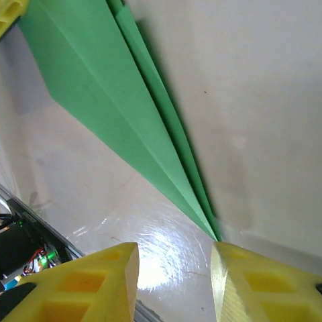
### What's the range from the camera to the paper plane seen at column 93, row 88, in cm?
13.2

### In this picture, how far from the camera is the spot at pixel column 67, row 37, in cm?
12.8

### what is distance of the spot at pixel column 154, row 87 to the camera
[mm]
100

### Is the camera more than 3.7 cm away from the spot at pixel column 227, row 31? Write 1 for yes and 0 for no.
1

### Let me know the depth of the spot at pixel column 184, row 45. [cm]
8.4

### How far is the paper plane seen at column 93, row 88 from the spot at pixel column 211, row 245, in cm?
9.4

